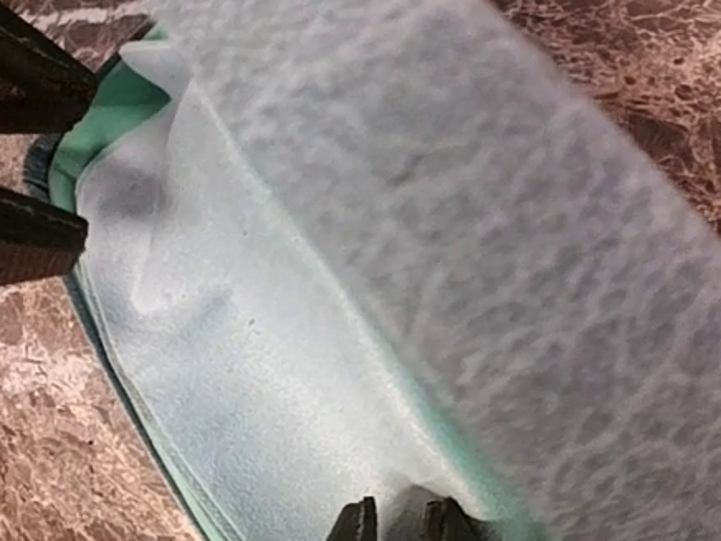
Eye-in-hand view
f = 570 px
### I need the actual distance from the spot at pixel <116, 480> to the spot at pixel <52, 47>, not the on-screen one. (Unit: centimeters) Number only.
10.1

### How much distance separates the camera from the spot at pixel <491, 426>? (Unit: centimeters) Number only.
2.6

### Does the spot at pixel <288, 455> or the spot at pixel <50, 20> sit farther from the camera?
spot at pixel <50, 20>

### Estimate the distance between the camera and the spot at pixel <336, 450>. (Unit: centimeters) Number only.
10.4

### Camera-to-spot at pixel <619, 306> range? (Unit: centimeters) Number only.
2.4

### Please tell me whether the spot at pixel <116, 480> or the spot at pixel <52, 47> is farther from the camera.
spot at pixel <116, 480>

